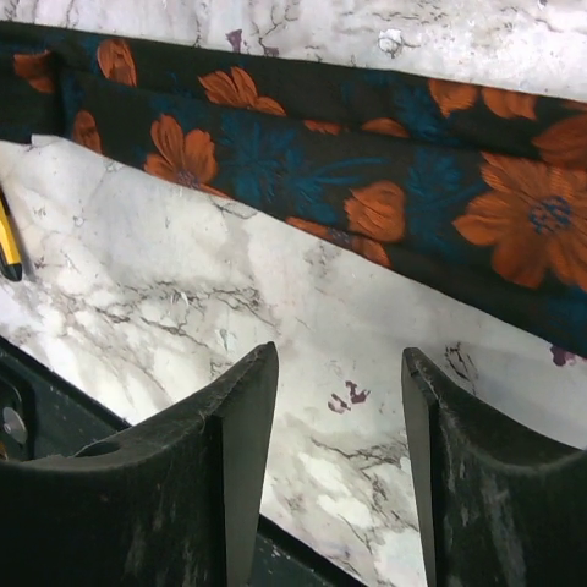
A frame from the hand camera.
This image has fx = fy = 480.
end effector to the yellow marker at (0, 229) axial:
0.13 meters.
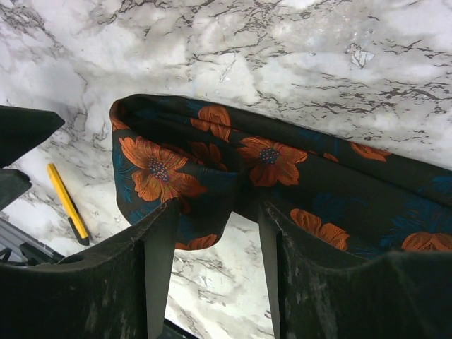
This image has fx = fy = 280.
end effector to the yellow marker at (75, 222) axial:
0.08 meters.
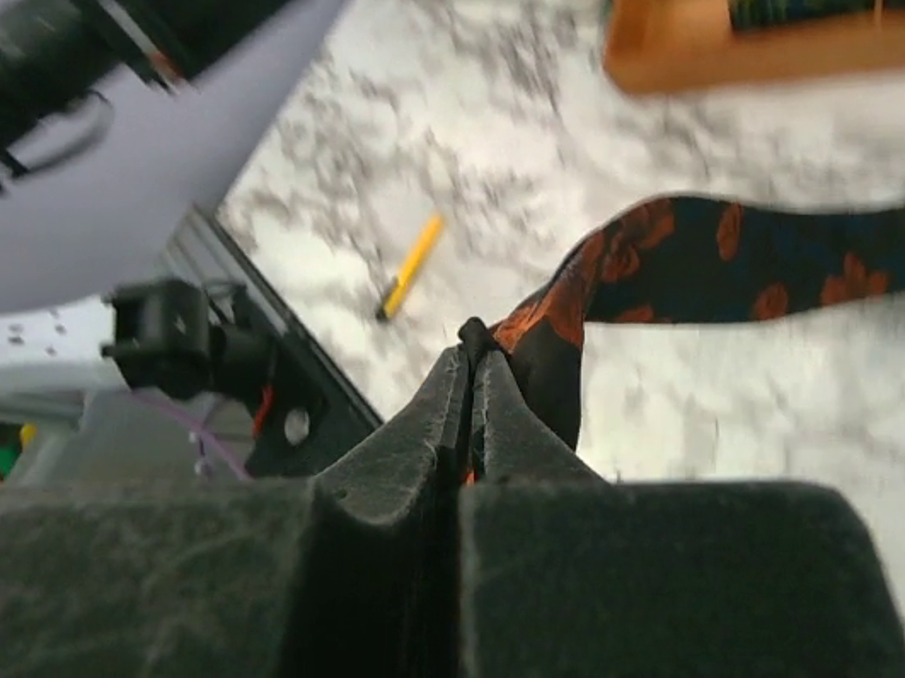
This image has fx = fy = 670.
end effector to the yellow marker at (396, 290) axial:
0.27 meters.
